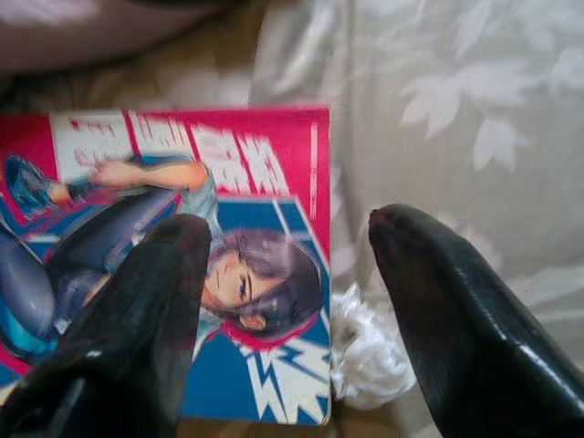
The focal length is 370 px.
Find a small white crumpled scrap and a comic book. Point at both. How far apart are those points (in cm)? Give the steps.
Small white crumpled scrap: at (365, 350), depth ≈ 14.9 cm
Comic book: at (261, 274), depth ≈ 16.6 cm
Gap in the image plane ≈ 5.2 cm
Depth gap = 16.6 - 14.9 = 1.7 cm
Distance = sqrt(gap in the image plane^2 + depth gap^2) = sqrt(5.2^2 + 1.7^2) = 5.5 cm
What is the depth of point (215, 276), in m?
0.17
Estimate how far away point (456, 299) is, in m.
0.06
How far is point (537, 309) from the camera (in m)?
0.17
